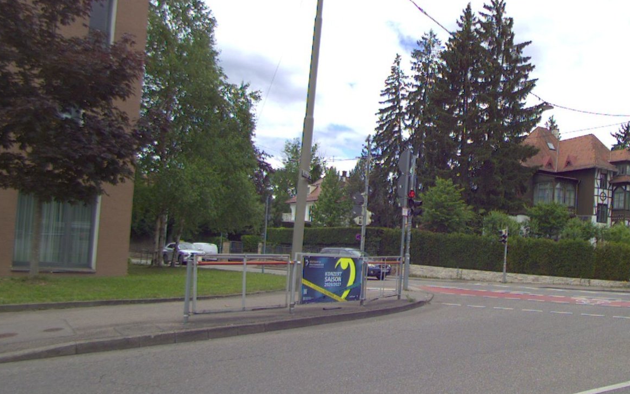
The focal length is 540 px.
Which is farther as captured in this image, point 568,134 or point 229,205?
point 568,134

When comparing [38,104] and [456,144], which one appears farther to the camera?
[456,144]

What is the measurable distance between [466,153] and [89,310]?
3960 centimetres

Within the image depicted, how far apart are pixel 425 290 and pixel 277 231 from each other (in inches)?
1218

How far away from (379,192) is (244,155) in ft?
156

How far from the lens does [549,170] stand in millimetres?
55403

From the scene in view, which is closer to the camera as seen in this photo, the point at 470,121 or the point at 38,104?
the point at 38,104

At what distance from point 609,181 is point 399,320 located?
54.4m

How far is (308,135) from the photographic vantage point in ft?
49.3

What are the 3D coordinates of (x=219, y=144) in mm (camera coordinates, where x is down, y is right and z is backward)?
(-2110, -3914, -23462)

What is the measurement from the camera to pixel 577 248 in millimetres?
31116

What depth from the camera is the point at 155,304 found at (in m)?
11.1

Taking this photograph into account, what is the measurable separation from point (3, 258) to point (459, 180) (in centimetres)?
3509

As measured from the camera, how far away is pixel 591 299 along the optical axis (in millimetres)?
14493

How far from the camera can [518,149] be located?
46.4 metres

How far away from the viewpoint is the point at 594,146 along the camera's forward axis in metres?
56.4

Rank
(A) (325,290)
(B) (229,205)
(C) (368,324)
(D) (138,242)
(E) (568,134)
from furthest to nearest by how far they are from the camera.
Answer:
1. (D) (138,242)
2. (E) (568,134)
3. (B) (229,205)
4. (A) (325,290)
5. (C) (368,324)

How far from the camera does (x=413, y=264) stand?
36616 mm

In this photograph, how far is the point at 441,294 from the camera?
1540cm

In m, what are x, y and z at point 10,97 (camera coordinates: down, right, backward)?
(-1.89, -6.07, -11.85)

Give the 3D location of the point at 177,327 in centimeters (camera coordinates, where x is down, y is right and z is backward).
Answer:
(194, -209, -854)

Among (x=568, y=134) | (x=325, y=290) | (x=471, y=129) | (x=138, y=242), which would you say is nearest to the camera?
(x=325, y=290)

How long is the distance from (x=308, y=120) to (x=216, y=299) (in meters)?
5.51
